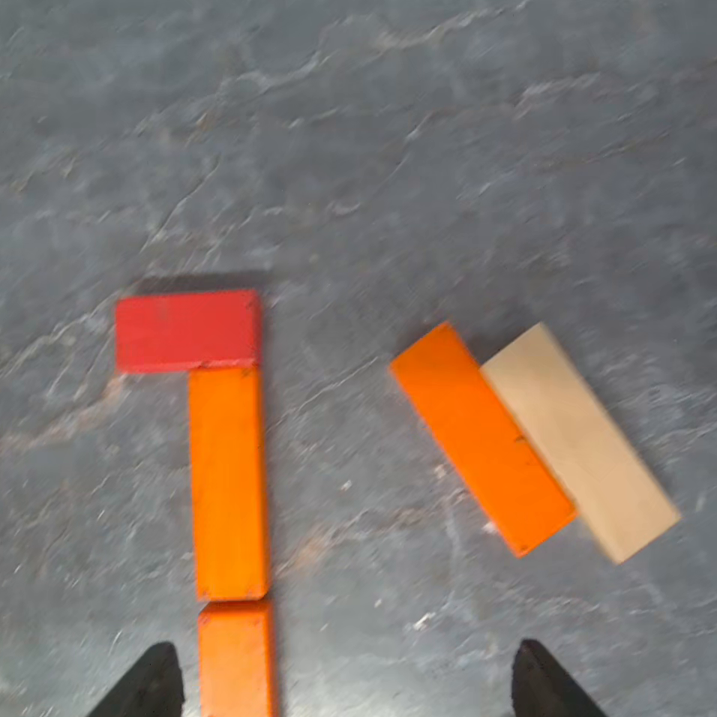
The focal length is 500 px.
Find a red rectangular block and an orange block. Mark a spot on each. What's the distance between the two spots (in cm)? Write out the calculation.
Red rectangular block: pixel (177, 333), depth ≈ 21.7 cm
Orange block: pixel (517, 493), depth ≈ 20.4 cm
Difference in the image plane ≈ 15.5 cm
Depth difference = 21.7 - 20.4 = 1.3 cm
Distance = √(difference in the image plane² + depth difference²) = √(15.5² + 1.3²) = 15.6 cm
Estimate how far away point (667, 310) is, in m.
0.22
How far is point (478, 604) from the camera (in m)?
0.22
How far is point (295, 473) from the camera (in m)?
0.23
